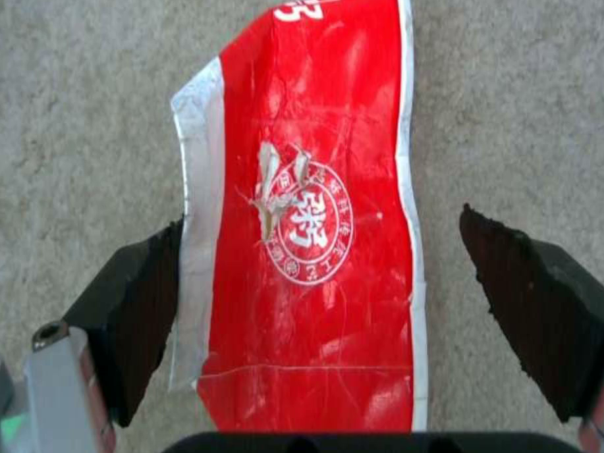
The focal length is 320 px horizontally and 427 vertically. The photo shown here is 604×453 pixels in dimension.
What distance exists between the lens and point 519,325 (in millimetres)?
94

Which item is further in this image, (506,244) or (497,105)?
(497,105)

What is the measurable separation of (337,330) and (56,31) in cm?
22.9

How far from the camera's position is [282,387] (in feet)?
0.403

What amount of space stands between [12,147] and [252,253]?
7.91 inches

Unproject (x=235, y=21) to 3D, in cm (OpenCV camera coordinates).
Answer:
(-3.6, -8.4, 17.5)

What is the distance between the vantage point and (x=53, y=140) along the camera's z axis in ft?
0.675

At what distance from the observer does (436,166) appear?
0.145m

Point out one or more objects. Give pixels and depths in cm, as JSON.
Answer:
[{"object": "red snack wrapper", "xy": [312, 216], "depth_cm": 12.5}]

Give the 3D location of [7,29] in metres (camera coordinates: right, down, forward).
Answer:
(-0.199, -0.100, 0.220)

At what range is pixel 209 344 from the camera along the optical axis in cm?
11.6

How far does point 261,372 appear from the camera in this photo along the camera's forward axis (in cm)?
12.3

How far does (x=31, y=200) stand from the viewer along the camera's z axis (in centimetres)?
20.8

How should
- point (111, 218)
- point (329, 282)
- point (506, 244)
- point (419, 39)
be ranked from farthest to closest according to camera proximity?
point (111, 218) > point (419, 39) > point (329, 282) > point (506, 244)

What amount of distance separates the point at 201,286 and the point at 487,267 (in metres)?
0.099

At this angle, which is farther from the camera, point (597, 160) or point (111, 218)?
point (111, 218)

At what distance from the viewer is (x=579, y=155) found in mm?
131

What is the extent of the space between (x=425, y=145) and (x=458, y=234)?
1.33 inches
